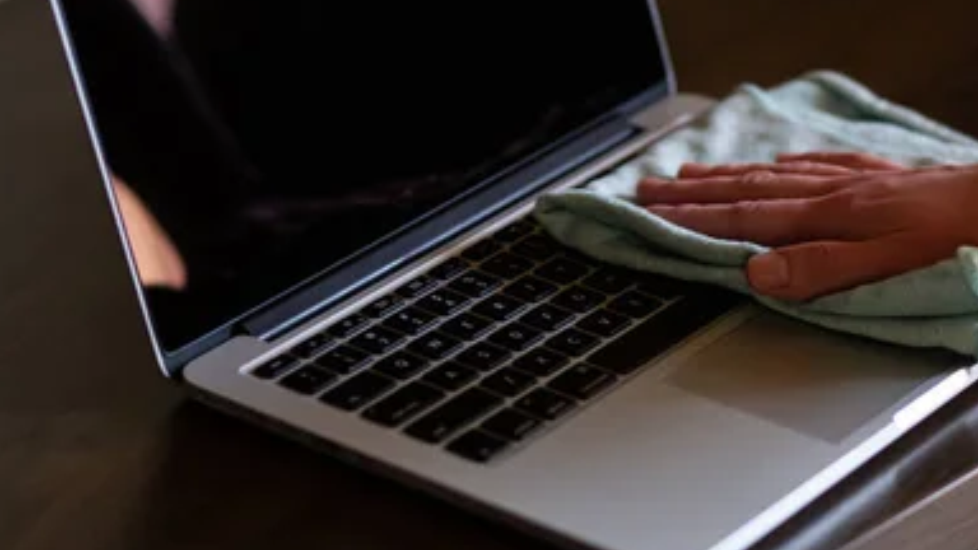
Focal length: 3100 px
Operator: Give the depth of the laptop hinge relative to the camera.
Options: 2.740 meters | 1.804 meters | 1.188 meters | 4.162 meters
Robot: 1.188 meters
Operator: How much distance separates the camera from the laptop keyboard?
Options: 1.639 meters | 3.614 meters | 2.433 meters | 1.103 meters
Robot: 1.103 meters
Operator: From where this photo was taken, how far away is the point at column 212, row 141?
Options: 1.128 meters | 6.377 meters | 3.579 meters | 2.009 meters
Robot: 1.128 meters
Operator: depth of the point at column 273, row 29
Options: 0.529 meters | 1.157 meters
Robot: 1.157 meters
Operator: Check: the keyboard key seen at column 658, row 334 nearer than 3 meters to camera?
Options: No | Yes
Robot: Yes
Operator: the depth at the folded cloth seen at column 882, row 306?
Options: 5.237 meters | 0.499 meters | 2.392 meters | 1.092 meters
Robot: 1.092 meters
